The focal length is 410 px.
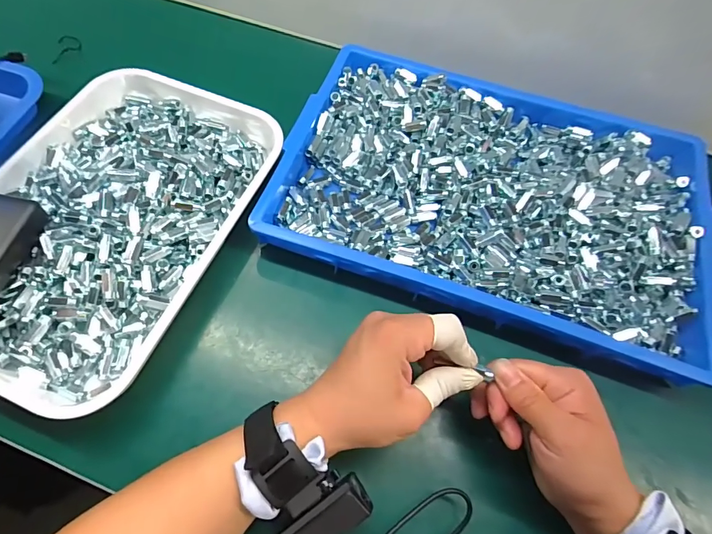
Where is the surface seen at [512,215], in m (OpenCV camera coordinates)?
(0.155, -0.051, 0.427)

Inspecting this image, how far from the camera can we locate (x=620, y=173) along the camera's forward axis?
475 mm

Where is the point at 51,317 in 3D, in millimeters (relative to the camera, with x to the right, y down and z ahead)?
(-259, 43, 332)

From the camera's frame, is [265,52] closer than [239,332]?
No

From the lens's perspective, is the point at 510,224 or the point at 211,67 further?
the point at 211,67

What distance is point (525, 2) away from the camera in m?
0.60

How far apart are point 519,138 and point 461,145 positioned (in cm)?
7.7

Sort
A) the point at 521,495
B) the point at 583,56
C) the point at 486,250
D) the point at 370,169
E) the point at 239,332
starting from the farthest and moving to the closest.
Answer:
the point at 583,56
the point at 370,169
the point at 486,250
the point at 239,332
the point at 521,495

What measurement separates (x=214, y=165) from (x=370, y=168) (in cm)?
16.8

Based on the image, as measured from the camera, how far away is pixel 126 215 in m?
0.37

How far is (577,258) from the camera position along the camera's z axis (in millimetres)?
413

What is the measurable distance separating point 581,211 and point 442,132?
6.51 inches

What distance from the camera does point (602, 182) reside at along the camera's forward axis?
47.2 cm

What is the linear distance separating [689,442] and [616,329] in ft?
0.35

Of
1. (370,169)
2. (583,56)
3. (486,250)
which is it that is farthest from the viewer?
(583,56)

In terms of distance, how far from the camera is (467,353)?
29.6 cm

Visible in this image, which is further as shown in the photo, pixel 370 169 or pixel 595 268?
pixel 370 169

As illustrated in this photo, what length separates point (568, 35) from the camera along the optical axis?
594mm

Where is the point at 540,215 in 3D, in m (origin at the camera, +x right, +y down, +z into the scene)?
(0.184, -0.052, 0.433)

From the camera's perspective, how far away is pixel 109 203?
374mm

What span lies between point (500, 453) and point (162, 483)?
0.25 metres

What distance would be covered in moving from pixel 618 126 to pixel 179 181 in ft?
1.58

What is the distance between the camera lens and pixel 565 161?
1.612ft
